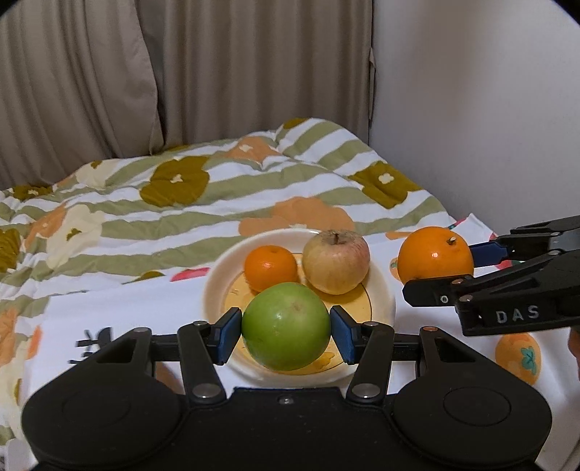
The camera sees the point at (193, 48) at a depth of 0.871 meters.
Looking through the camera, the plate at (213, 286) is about 0.285 meters away.
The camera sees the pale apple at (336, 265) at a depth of 0.260 meters.
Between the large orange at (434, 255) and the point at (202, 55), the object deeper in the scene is the point at (202, 55).
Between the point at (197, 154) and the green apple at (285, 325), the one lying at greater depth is the point at (197, 154).
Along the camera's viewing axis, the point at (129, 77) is 0.753 meters out.
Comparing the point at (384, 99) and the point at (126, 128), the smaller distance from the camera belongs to the point at (126, 128).
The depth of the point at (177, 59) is 0.855 meters.
